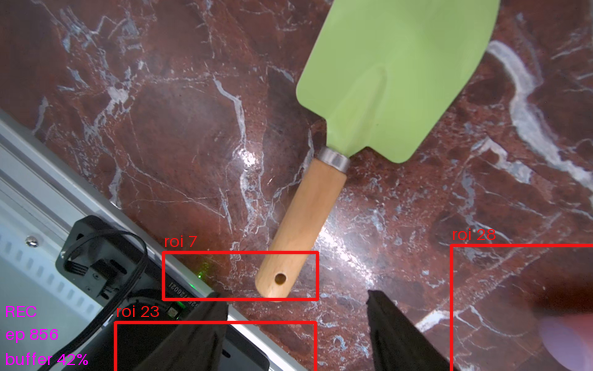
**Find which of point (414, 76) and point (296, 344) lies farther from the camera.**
point (296, 344)

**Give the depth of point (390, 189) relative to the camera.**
12.8 centimeters

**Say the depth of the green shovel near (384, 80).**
10.8 centimeters

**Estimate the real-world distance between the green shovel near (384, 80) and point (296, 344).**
20.2 centimeters

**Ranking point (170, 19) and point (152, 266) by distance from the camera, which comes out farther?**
point (152, 266)

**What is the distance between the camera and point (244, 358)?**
18.2 centimeters

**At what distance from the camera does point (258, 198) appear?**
14.3 centimeters

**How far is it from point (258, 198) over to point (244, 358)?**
14.1 centimeters

